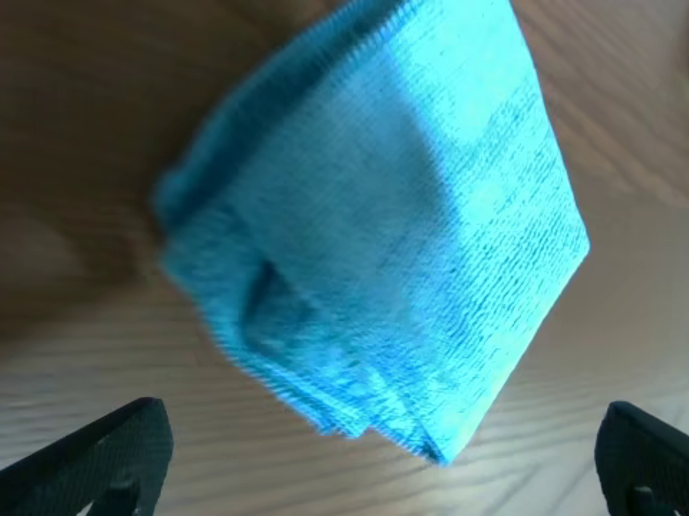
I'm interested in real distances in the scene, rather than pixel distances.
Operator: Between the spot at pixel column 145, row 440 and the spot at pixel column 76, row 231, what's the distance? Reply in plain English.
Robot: The distance is about 59 mm.
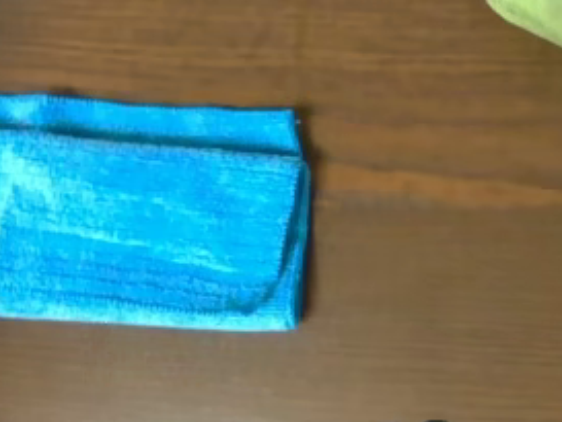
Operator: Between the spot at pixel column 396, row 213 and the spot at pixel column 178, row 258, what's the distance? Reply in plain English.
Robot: The distance is about 113 mm.
